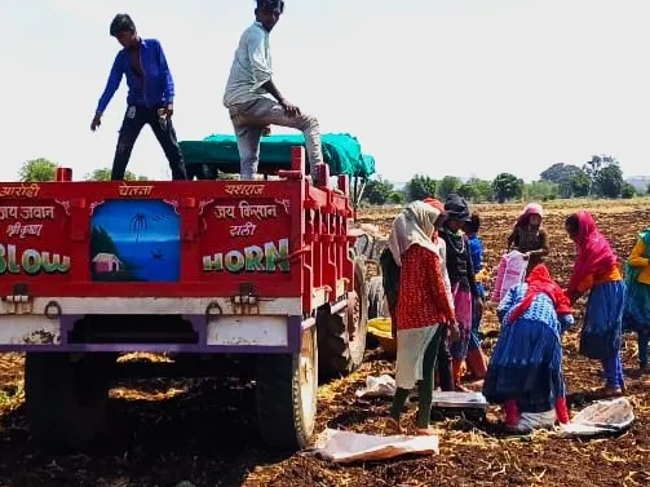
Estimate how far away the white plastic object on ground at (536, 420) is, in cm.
769.1
